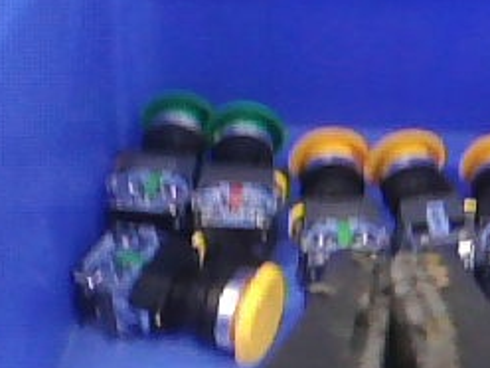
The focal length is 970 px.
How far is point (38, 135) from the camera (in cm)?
34.2
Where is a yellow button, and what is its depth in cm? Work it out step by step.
Position in the image: (255, 323)
Opposite edges: (243, 365), (274, 263)
Apparent span = sqrt((274 - 243)^2 + (365 - 263)^2) = 107 px
Real span ≈ 4.0 cm
Distance = focal length * real span / apparent span = 970 * 4.0 / 107 = 36.3 cm
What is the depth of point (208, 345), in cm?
38.4
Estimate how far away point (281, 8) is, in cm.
46.2
